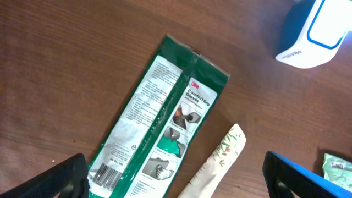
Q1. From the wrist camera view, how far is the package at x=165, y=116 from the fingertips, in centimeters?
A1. 20.9 cm

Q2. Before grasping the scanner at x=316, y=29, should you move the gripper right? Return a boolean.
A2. True

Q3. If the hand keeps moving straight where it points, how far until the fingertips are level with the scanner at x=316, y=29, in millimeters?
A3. 258 mm

